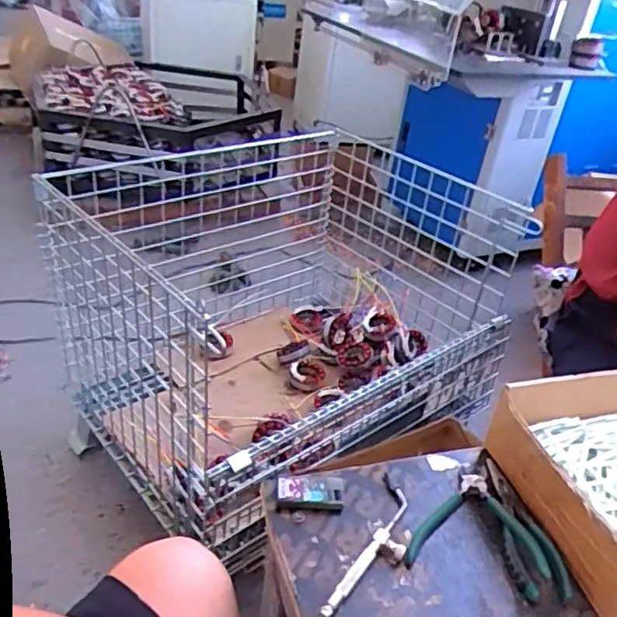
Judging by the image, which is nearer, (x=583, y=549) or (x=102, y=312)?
(x=583, y=549)

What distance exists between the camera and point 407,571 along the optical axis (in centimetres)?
55.7

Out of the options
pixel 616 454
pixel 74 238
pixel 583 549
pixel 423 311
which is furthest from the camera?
pixel 423 311

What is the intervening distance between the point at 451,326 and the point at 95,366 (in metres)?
0.828

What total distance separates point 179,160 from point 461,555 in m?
1.837

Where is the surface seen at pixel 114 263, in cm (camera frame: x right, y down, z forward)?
(-34.9, -8.0, 108.5)

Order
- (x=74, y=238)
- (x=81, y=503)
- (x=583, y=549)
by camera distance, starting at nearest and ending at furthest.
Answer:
(x=583, y=549)
(x=74, y=238)
(x=81, y=503)

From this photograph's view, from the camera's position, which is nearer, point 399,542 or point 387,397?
point 399,542

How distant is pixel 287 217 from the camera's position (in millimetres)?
1696

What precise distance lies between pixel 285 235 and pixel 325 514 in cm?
118.3

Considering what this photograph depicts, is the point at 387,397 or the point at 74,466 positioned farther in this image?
the point at 74,466

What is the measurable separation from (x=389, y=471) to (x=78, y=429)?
96.2 centimetres

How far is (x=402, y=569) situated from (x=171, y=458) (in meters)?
0.614

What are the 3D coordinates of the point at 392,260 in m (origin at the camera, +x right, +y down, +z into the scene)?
(0.225, -0.128, 1.610)

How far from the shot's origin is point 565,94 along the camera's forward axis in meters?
1.895

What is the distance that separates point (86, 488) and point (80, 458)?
0.276 ft

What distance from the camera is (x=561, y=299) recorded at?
1.251 m

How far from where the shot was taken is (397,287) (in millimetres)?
1585

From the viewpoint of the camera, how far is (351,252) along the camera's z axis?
66.42 inches

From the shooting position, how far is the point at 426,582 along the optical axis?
1.811 feet

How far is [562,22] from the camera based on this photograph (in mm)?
1765

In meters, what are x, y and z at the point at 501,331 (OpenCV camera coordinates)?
(0.433, 0.051, 1.350)

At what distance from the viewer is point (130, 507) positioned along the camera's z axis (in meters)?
1.237
